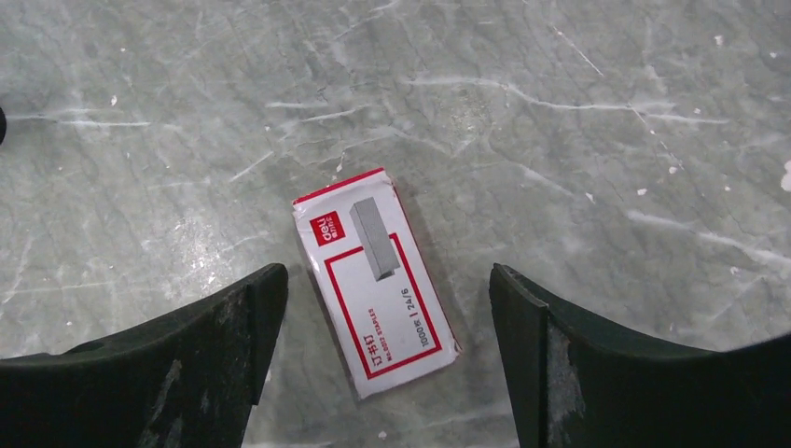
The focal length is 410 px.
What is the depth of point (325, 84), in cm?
16.5
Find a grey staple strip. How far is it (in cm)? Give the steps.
Position in the image: (367, 218)
Endpoints: (359, 201), (389, 275)
Span in pixels = sqrt((389 - 359)^2 + (275 - 201)^2) = 80 px
Actual span ≈ 2.8 cm
Distance = focal length * actual span / span in pixels = 410 * 2.8 / 80 = 14.3 cm
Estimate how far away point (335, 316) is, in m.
0.138
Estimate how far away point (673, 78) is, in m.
0.166
